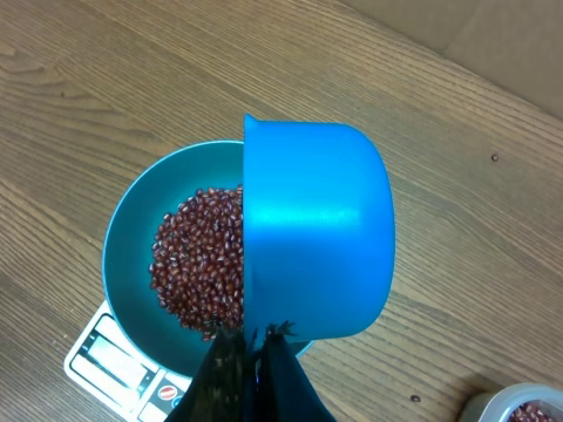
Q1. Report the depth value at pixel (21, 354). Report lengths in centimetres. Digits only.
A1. 32.4

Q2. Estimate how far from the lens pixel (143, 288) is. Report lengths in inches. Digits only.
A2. 11.2

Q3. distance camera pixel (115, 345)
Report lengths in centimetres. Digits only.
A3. 31.6

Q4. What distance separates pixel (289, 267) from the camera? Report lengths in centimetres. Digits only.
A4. 9.7

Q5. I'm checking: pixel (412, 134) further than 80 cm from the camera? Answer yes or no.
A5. no

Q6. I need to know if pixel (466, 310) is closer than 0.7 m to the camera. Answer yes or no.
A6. yes

